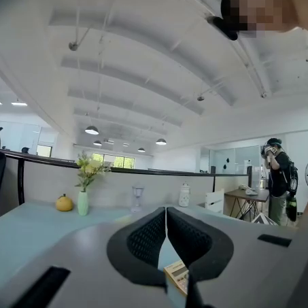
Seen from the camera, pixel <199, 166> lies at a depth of 14.8 feet.
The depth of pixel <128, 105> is 13.8 feet.
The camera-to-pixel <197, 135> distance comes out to 14.5 feet.
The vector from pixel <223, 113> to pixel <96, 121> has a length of 20.4 feet.
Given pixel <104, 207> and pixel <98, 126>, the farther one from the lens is pixel <98, 126>.
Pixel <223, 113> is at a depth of 11.2 feet.
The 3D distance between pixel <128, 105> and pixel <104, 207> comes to 14.6 feet.
